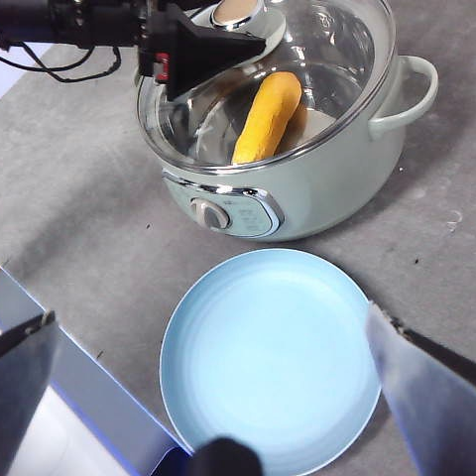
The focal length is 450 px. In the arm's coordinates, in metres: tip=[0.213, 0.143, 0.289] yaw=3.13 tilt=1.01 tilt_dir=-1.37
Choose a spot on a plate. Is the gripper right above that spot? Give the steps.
Plate: at (271, 359)
Where the gripper would land: (323, 459)
Error right in the picture ≈ -0.037 m
Error up in the picture ≈ 0.085 m
Picture right, in the arm's axes = (cos(yaw), sin(yaw)) = (cos(3.13), sin(3.13)) = (-1.000, 0.012)
Picture up, in the arm's axes = (-sin(yaw), cos(yaw)) = (-0.012, -1.000)
Move = error right × picture right + error up × picture up = -0.037 × (-1.000, 0.012) + 0.085 × (-0.012, -1.000) = (0.036, -0.085) m
Goal = tip + move = (0.213, 0.143) + (0.036, -0.085) = (0.249, 0.058) m
Distance to move = √(0.036² + (-0.085)²) = 0.092 m
Lined up (within 0.02 m)? 0.092 ≥ 0.02, so no
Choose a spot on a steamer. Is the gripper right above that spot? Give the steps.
Steamer: at (308, 188)
Where the gripper would land: (323, 459)
Error right in the picture ≈ 0.023 m (as if seen from straight overhead; perspective puts the point's pixel left of the landing spot)
Error up in the picture ≈ 0.190 m
Picture right, in the arm's axes = (cos(yaw), sin(yaw)) = (cos(3.13), sin(3.13)) = (-1.000, 0.012)
Picture up, in the arm's axes = (-sin(yaw), cos(yaw)) = (-0.012, -1.000)
Move = error right × picture right + error up × picture up = 0.023 × (-1.000, 0.012) + 0.190 × (-0.012, -1.000) = (-0.025, -0.190) m
Goal = tip + move = (0.213, 0.143) + (-0.025, -0.190) = (0.188, -0.047) m
Distance to move = √((-0.025)² + (-0.190)²) = 0.192 m
Lined up (within 0.02 m)? 0.192 ≥ 0.02, so no
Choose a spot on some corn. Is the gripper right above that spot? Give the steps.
Corn: at (267, 117)
Where the gripper would land: (323, 459)
Error right in the picture ≈ -0.007 m
Error up in the picture ≈ 0.293 m
Picture right, in the arm's axes = (cos(yaw), sin(yaw)) = (cos(3.13), sin(3.13)) = (-1.000, 0.012)
Picture up, in the arm's axes = (-sin(yaw), cos(yaw)) = (-0.012, -1.000)
Move = error right × picture right + error up × picture up = -0.007 × (-1.000, 0.012) + 0.293 × (-0.012, -1.000) = (0.003, -0.293) m
Goal = tip + move = (0.213, 0.143) + (0.003, -0.293) = (0.216, -0.150) m
Distance to move = √(0.003² + (-0.293)²) = 0.293 m
Lined up (within 0.02 m)? 0.293 ≥ 0.02, so no
